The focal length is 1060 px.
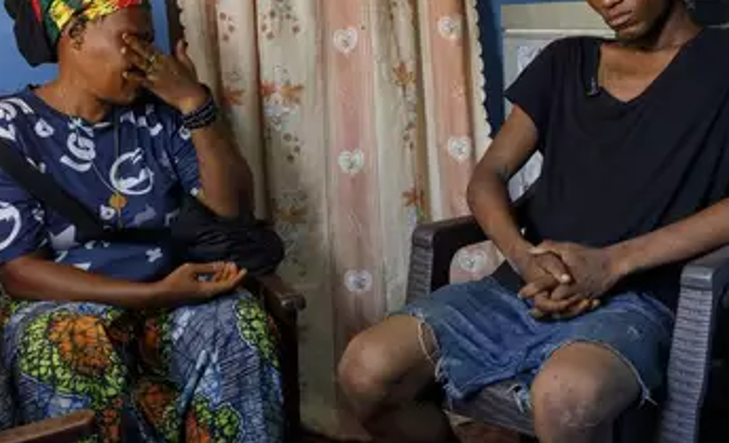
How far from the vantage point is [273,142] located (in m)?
2.64

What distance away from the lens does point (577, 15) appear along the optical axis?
255 centimetres

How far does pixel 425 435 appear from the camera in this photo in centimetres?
197

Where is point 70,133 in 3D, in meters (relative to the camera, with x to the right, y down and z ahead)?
(-0.59, -0.18, 2.13)

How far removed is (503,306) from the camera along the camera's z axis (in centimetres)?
199

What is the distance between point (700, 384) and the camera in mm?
1676

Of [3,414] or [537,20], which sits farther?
[537,20]

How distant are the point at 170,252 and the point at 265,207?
0.53 meters

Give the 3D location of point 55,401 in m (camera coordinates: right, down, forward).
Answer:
(-0.55, 0.32, 1.86)

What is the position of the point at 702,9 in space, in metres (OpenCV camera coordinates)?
(0.73, -0.46, 2.35)

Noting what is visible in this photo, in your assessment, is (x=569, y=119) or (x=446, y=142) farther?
(x=446, y=142)

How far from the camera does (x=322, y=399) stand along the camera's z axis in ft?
9.22

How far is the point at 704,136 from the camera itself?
74.6 inches

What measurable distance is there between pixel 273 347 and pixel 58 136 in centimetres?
61

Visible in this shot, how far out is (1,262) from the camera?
2.03m

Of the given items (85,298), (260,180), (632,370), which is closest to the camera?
(632,370)

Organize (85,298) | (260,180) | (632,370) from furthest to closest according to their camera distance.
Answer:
(260,180) > (85,298) > (632,370)

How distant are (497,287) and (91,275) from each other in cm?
78

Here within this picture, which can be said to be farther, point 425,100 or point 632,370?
point 425,100

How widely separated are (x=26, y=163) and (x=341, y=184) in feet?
2.91

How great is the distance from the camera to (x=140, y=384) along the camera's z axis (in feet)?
6.67

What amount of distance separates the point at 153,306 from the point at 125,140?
360mm

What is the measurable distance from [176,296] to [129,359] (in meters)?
0.16
